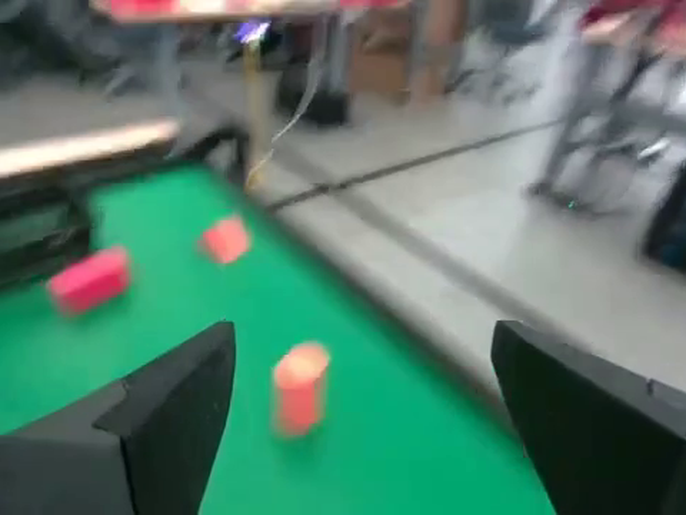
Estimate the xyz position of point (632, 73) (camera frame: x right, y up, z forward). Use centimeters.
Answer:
(153.2, 97.4, 252.7)

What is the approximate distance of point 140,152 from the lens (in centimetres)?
66.1

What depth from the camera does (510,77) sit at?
4.204 m

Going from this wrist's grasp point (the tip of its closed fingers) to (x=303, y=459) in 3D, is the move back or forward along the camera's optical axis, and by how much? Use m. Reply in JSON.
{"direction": "forward", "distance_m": 0.213}

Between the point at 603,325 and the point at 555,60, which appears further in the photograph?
the point at 555,60

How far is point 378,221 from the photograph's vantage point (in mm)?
2234

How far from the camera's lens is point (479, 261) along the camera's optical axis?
80.00 inches

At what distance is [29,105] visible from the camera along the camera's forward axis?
301.3 cm

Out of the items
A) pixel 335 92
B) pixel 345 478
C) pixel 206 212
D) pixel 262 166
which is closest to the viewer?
pixel 345 478

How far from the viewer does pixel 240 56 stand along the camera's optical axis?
4298mm

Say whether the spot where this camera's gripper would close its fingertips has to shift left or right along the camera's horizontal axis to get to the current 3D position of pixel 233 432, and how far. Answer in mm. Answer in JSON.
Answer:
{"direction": "left", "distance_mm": 85}

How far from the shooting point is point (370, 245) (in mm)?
2054

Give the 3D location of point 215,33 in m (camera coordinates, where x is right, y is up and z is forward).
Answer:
(-1.259, 2.196, 4.506)

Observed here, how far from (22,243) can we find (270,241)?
0.801ft

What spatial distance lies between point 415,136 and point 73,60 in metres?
3.055

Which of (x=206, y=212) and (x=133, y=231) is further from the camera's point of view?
(x=206, y=212)

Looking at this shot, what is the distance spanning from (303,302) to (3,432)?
0.847ft

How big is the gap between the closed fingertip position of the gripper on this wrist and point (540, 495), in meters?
0.283

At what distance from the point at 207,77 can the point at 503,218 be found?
8.965ft

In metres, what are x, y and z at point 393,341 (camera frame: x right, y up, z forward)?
(0.045, -0.075, 0.422)

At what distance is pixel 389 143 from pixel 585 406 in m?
3.058

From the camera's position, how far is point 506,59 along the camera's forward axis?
14.484ft

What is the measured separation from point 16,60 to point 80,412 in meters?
0.320

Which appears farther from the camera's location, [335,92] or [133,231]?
[335,92]

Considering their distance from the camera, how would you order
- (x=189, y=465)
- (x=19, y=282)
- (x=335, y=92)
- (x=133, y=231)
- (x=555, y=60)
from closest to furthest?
(x=189, y=465) < (x=19, y=282) < (x=133, y=231) < (x=335, y=92) < (x=555, y=60)

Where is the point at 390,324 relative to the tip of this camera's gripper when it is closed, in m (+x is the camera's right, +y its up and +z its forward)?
(0.038, -0.041, 0.318)

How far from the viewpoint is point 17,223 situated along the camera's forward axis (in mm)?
488
